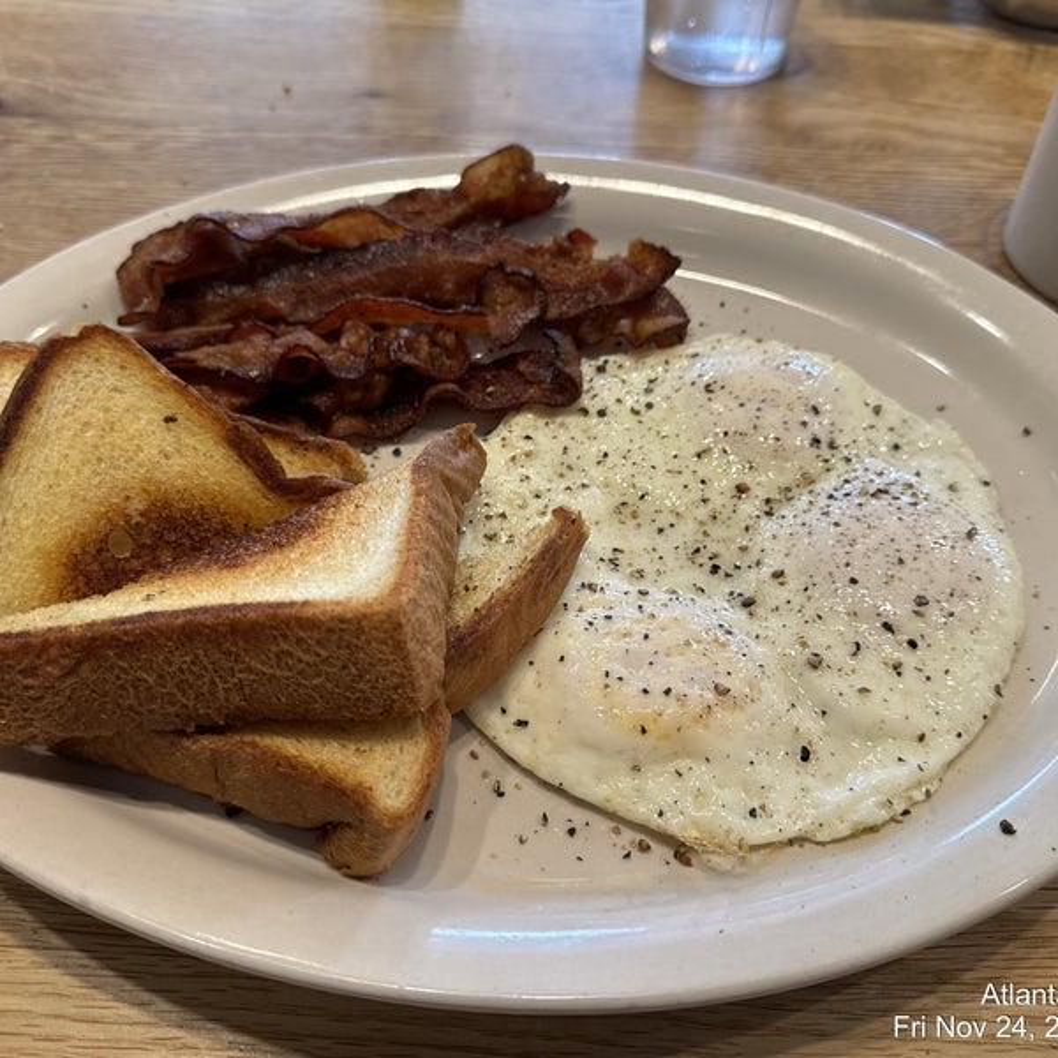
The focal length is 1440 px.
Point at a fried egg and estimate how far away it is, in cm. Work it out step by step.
Location: (750, 595)
Edges: (491, 468), (988, 711)
Size in pixels = √((988 − 491)² + (711 − 468)²) = 553 px
True size ≈ 14.0 cm
Depth = focal length × true size / size in pixels = 1440 × 14.0 / 553 = 36.5 cm
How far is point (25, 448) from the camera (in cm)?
34.3
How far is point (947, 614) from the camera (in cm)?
35.8
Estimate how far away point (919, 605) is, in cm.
35.9
